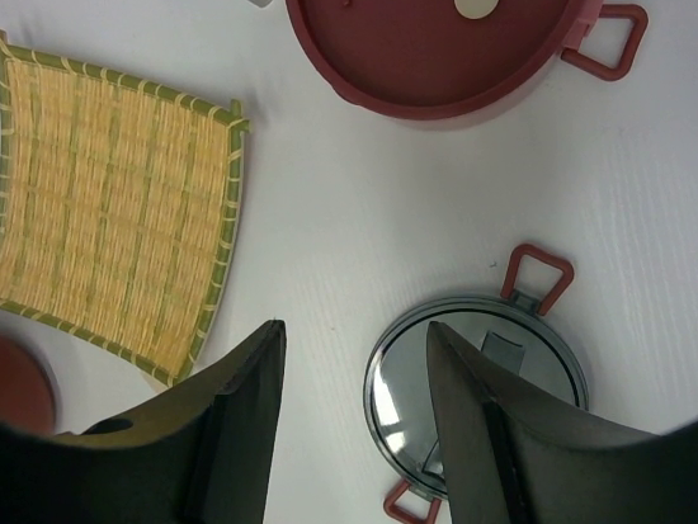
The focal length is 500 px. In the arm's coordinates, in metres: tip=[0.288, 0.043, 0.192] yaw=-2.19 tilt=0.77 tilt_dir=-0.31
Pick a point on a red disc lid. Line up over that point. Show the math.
Red disc lid: pixel (378, 24)
Where the gripper would land: (438, 258)
Gap right in the picture ≈ -0.021 m
Gap up in the picture ≈ 0.125 m
Picture right, in the arm's axes = (cos(yaw), sin(yaw)) = (cos(-2.19), sin(-2.19)) = (-0.580, -0.814)
Picture up, in the arm's axes = (-sin(yaw), cos(yaw)) = (0.814, -0.580)
Move = gap right × picture right + gap up × picture up = -0.021 × (-0.580, -0.814) + 0.125 × (0.814, -0.580) = (0.114, -0.055) m
New position = tip + move = (0.288, 0.043) + (0.114, -0.055) = (0.402, -0.012) m
Length of the move = √(0.114² + (-0.055)²) = 0.127 m
Lined up to begin with (within 0.02 m)? 0.127 ≥ 0.02, so no
